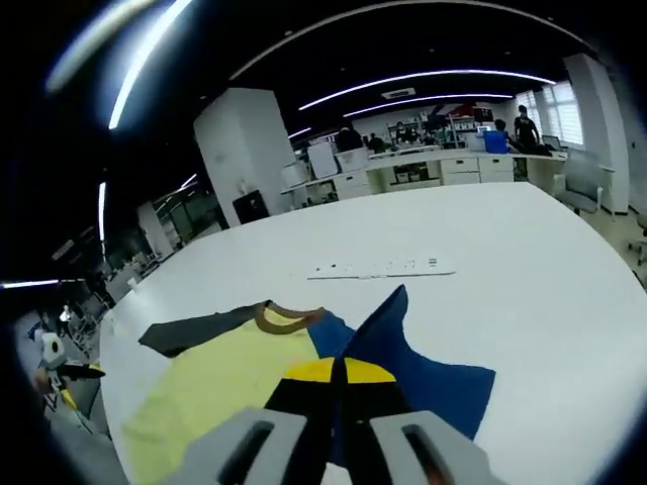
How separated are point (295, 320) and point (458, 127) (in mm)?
5915

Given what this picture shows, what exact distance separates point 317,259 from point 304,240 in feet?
0.515

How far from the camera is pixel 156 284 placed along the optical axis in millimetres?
818

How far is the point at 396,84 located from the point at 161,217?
695.2 cm

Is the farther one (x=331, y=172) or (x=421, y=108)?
(x=421, y=108)

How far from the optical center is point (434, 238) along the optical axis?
0.420m

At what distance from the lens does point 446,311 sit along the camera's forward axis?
0.826 ft

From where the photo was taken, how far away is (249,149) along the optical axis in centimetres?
231.5

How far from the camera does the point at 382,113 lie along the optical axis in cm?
477.1

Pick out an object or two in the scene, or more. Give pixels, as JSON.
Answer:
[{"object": "blue sleeve", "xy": [413, 379]}]

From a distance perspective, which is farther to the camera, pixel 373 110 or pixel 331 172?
pixel 373 110

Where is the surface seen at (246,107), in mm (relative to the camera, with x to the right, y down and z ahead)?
(-1223, -2081, 2216)

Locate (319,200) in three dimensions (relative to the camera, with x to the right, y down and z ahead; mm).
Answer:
(-217, -845, 3044)

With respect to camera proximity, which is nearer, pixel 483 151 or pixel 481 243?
pixel 481 243

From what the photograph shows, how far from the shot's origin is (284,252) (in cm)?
60.3

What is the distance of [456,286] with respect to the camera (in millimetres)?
283

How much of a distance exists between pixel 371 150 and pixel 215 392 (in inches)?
214.61

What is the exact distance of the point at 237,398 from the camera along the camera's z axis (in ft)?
0.672
